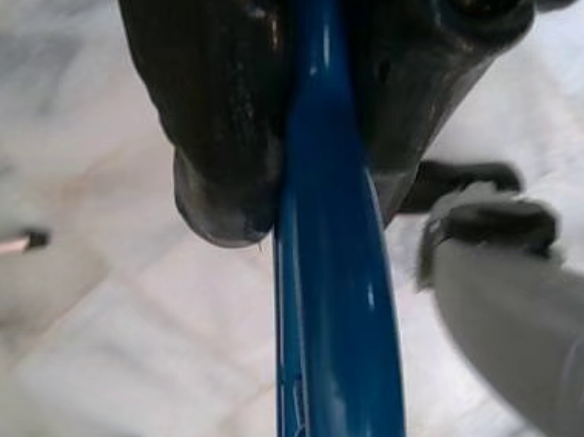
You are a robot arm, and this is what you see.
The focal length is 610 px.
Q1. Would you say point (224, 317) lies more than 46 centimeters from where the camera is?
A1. Yes.

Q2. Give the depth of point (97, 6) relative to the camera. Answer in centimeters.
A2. About 73.3 centimeters.

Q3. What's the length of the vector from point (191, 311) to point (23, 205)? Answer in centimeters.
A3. About 27.0 centimeters.

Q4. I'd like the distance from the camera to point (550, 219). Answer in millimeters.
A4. About 410 millimeters.

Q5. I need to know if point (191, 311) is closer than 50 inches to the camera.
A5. Yes.

